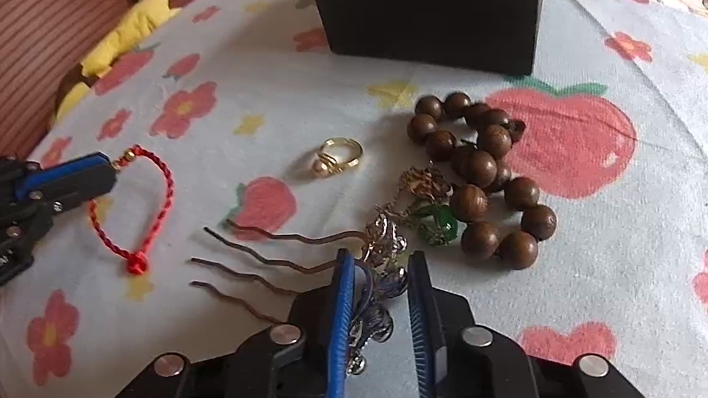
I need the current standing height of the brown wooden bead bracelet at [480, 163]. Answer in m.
0.023

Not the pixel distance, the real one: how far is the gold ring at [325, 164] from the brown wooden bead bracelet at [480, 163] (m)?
0.070

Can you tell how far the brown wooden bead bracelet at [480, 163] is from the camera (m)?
0.137

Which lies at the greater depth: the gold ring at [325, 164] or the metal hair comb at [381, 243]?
gold ring

